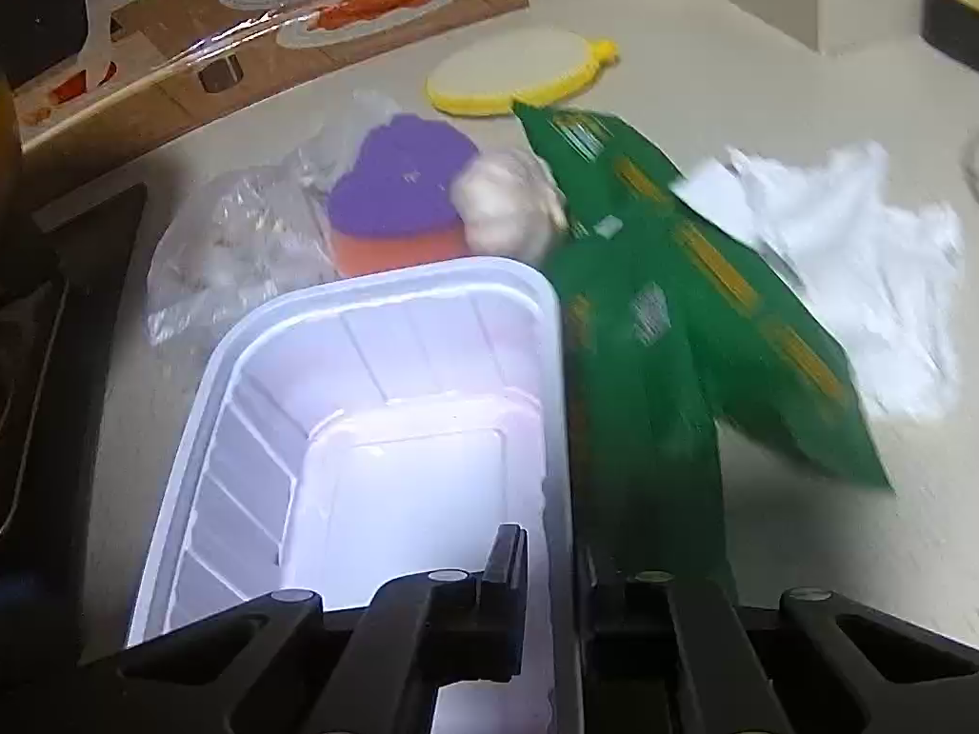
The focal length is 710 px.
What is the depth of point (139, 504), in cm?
25.1
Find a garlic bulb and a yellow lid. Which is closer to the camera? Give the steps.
Garlic bulb: at (503, 195), depth: about 26.0 cm
Yellow lid: at (535, 67), depth: about 40.2 cm
Compare the depths: 26.0 < 40.2
Answer: garlic bulb
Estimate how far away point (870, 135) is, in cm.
32.7
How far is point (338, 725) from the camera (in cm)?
6.0
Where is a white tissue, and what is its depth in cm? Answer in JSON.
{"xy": [873, 268], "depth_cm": 26.3}
